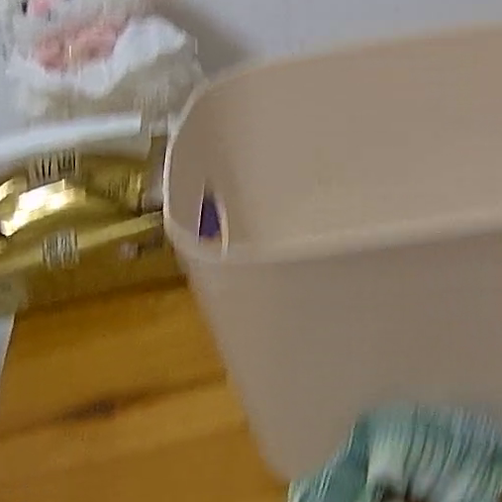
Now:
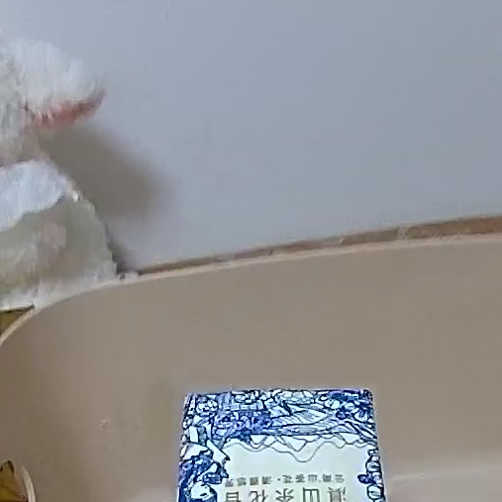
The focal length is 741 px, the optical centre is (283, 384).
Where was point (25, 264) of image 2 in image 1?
[159, 98]
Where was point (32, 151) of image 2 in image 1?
[152, 12]
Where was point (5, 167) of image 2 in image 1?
[134, 22]
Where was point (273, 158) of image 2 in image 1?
[345, 24]
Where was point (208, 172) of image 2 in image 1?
[290, 38]
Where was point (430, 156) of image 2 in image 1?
[476, 19]
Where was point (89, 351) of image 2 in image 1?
[256, 117]
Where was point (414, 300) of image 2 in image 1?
out of view
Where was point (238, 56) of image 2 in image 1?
out of view
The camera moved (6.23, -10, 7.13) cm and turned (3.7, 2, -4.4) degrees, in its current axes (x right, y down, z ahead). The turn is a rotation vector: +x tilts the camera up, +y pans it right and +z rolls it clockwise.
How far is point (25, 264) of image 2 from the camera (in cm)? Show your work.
In image 1: (159, 98)
Lens distortion: too large to triangulate
Depth by eye ≈ 40.2 cm
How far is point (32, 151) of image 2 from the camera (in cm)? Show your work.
In image 1: (152, 12)
Lens distortion: too large to triangulate
Depth by eye ≈ 41.2 cm
